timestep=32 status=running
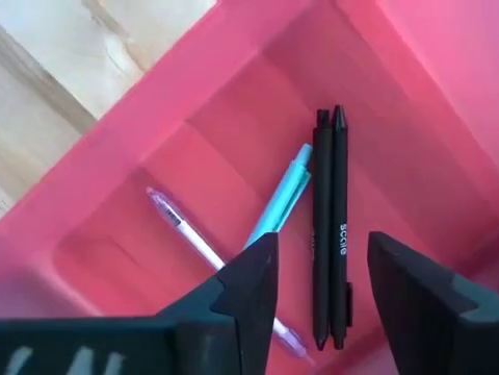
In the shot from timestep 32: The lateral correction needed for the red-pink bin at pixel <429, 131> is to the right.
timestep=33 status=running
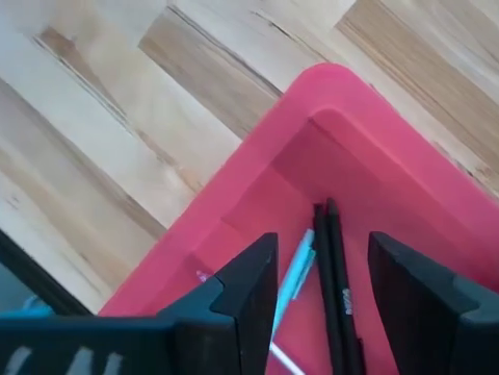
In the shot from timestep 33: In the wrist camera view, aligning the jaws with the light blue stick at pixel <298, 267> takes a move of 0.4 in to the left and 3.2 in down.
